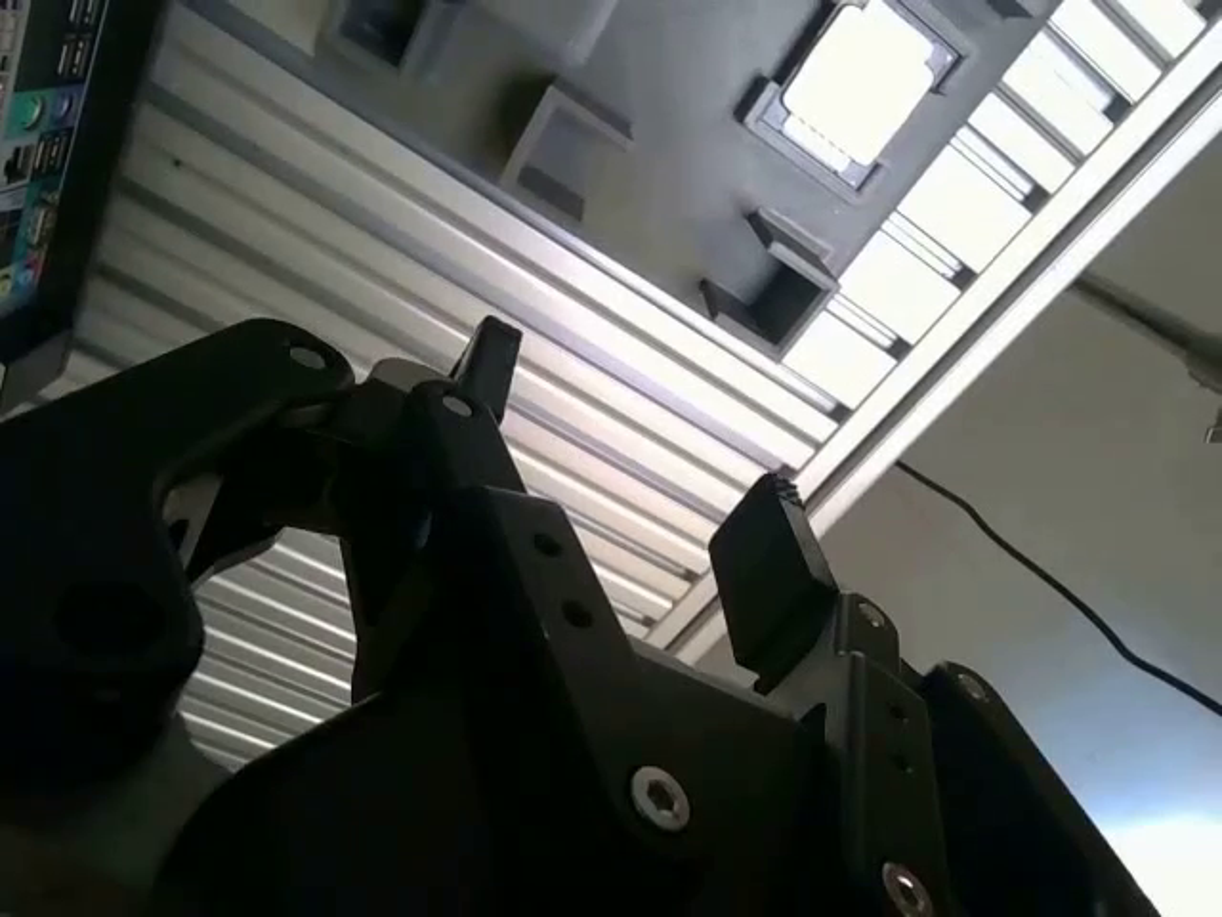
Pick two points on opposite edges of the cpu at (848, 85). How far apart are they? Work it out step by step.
True span ~ 4.3 cm
Opposite edges: (807, 54), (902, 126)
Span in pixels = sqrt((902 - 807)**2 + (126 - 54)**2) = 119 px
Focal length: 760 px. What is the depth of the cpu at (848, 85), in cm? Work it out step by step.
Distance = focal length * true span / span in pixels = 760 * 4.3 / 119 = 27.5 cm
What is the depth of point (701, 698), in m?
0.084
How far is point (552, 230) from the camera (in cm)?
31.3
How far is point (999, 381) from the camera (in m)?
1.282
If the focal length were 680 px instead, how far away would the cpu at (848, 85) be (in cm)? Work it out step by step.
Distance = focal length * true span / span in pixels = 680 * 4.3 / 119 = 24.6 cm
